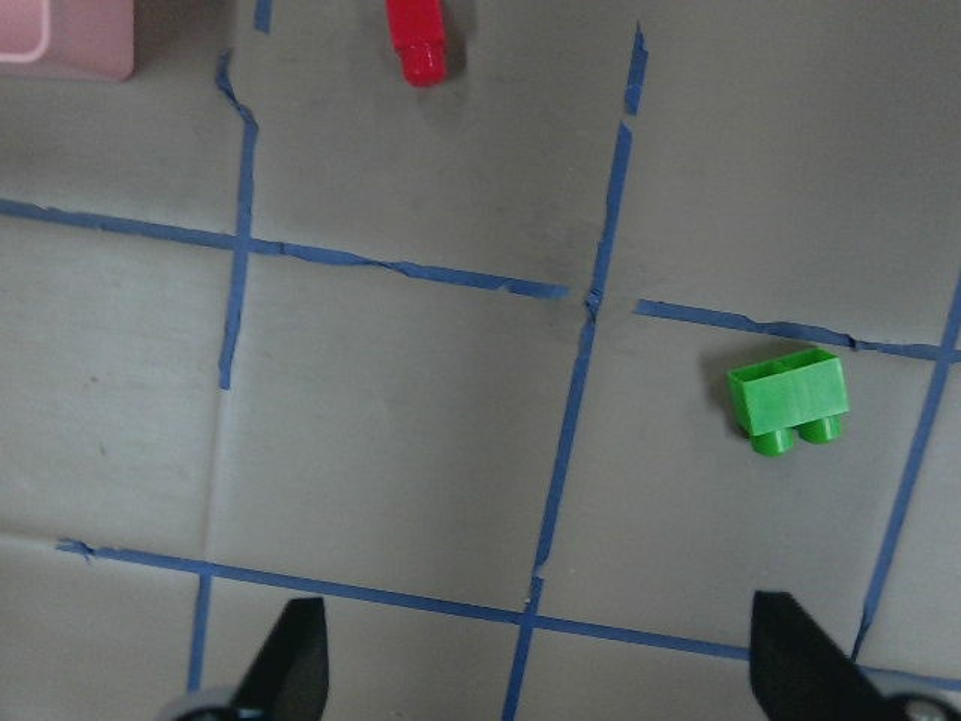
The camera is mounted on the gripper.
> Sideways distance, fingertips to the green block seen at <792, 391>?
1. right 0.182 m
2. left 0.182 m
1
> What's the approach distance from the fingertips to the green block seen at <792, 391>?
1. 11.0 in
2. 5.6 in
1
